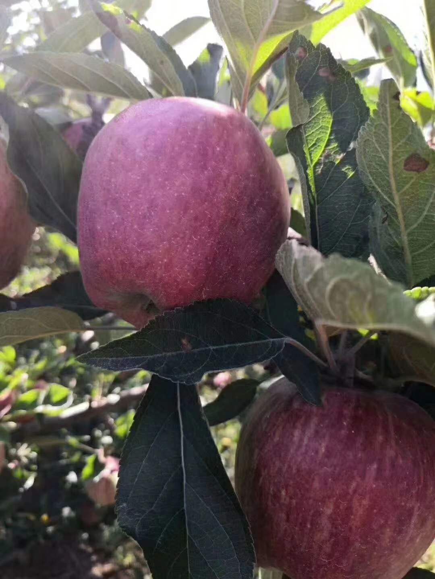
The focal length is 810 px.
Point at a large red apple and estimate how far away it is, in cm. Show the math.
Pixel: (179, 207)
Endpoints: (102, 306), (247, 118)
Size in pixels = √((247 - 102)² + (306 - 118)²) = 237 px
True size ≈ 8.2 cm
Depth = focal length · true size / size in pixels = 810 · 8.2 / 237 = 28.0 cm
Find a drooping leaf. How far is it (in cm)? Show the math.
Pixel: (328, 150)
Endpoints: (308, 40), (345, 256)
Size in pixels = √((345 - 308)² + (256 - 40)²) = 219 px
True size ≈ 7.9 cm
Depth = focal length · true size / size in pixels = 810 · 7.9 / 219 = 29.2 cm
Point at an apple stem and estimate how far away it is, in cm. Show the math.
Pixel: (326, 348)
Endpoints: (316, 322), (336, 375)
Size in pixels = √((336 - 316)² + (375 - 322)²) = 57 px
True size ≈ 2.1 cm
Depth = focal length · true size / size in pixels = 810 · 2.1 / 57 = 29.8 cm
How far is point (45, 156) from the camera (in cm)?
34.1
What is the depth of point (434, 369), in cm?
28.4
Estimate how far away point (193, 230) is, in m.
0.28
